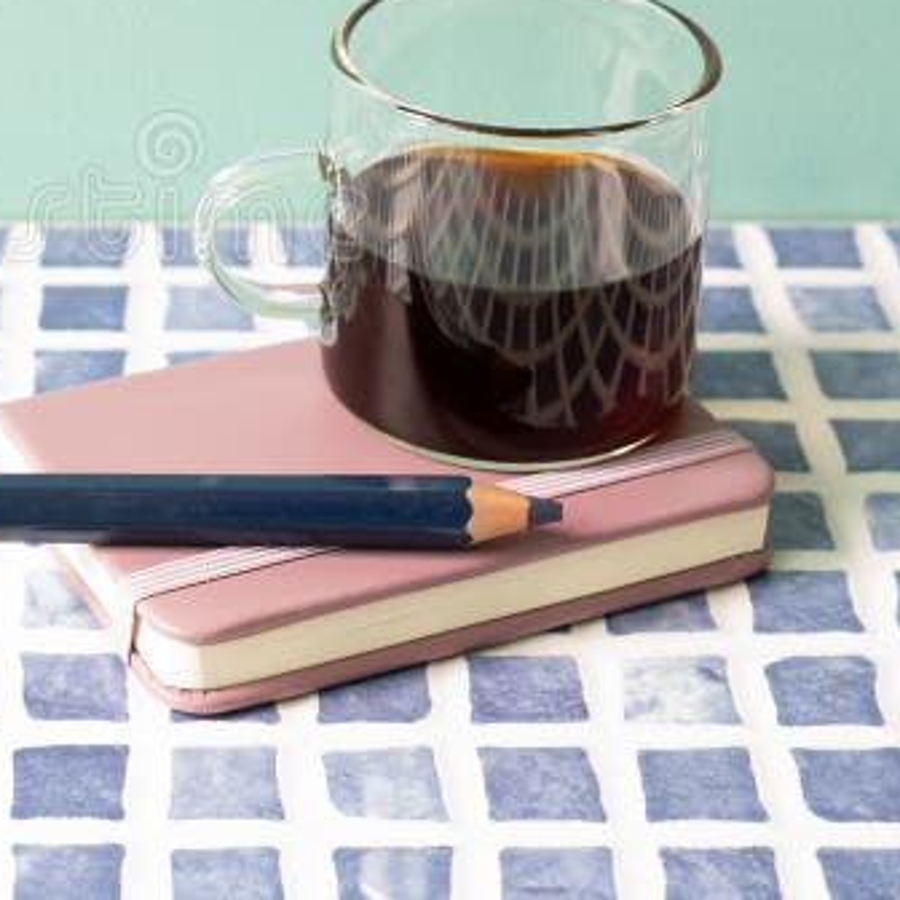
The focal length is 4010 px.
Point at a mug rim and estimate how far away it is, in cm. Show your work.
Location: (529, 132)
Edge pixels: (330, 46), (721, 68)
Apparent size = √((721 - 330)² + (68 - 46)²) = 392 px
Actual size ≈ 7.4 cm
Depth = focal length · actual size / apparent size = 4010 · 7.4 / 392 = 75.7 cm
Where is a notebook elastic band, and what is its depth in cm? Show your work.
Location: (269, 558)
Edge pixels: (113, 606), (745, 440)
Apparent size = √((745 - 113)² + (606 - 440)²) = 653 px
Actual size ≈ 12.0 cm
Depth = focal length · actual size / apparent size = 4010 · 12.0 / 653 = 73.7 cm
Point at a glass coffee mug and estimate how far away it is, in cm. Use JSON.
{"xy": [502, 215], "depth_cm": 74.2}
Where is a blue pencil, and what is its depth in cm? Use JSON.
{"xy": [247, 507], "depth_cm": 73.4}
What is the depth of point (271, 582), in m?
0.73
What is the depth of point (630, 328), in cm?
74.7
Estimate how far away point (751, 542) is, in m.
0.76
